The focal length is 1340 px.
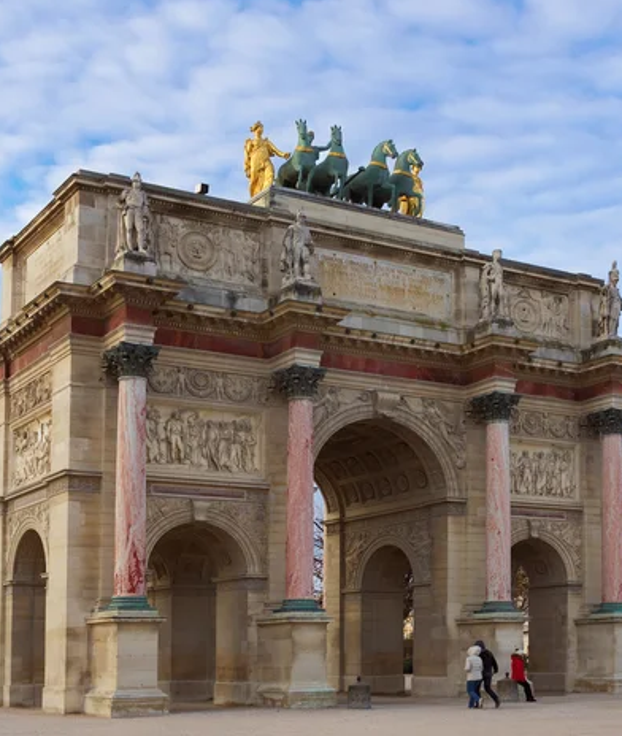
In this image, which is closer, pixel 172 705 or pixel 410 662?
pixel 172 705

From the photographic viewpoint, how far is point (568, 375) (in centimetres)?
3812

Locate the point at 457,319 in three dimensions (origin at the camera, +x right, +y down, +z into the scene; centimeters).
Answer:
(402, -133, 3660)

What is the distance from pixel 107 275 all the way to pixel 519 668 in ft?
43.4

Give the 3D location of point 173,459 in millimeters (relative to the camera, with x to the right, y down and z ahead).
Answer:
(-3224, 2143, 31429)

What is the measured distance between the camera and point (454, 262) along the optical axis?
36.8 m

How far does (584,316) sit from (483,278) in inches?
175

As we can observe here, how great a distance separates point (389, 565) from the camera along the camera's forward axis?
3942 cm

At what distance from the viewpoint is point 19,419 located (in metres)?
34.4

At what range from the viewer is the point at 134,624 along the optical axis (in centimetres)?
2867

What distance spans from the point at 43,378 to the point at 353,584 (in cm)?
1183

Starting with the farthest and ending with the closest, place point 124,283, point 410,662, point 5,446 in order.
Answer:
point 410,662, point 5,446, point 124,283

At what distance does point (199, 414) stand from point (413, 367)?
6441 millimetres

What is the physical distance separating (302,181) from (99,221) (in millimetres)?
7228

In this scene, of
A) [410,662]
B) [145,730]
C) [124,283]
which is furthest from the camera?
[410,662]

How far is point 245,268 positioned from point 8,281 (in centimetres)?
700

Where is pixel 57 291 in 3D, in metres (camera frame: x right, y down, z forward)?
(-5.79, -1.76, 30.64)

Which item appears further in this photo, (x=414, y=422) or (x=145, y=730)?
(x=414, y=422)

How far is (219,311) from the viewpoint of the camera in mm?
32123

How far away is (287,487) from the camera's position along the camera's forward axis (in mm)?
32025

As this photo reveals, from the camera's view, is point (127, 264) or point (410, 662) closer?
point (127, 264)

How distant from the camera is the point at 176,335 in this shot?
31927 millimetres

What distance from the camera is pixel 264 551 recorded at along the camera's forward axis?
106 ft
